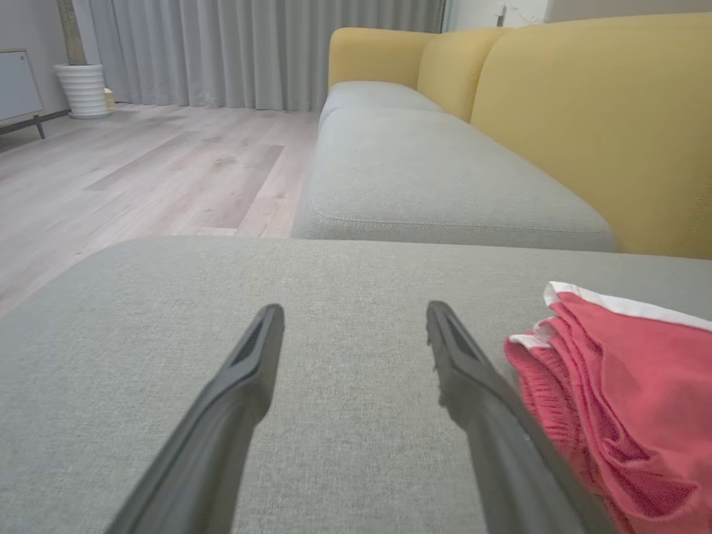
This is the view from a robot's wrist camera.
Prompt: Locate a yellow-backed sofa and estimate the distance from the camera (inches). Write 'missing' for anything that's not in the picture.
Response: 620,126, 27.2 in

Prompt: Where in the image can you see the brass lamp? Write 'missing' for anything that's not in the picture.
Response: missing

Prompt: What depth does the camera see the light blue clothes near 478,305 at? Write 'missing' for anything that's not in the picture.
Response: missing

